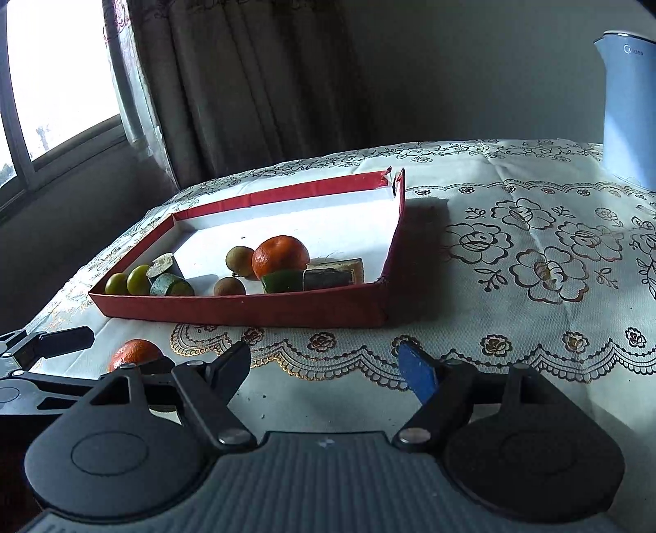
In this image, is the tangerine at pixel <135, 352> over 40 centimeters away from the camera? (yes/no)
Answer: no
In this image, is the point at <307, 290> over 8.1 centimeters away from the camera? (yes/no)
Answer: yes
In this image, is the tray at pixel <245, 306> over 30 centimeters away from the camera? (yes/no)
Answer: no
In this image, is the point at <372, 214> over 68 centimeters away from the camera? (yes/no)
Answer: no
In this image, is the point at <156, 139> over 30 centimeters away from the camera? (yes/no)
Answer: yes
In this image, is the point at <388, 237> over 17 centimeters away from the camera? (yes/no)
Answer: yes
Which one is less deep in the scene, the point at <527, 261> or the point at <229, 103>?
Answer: point at <527, 261>
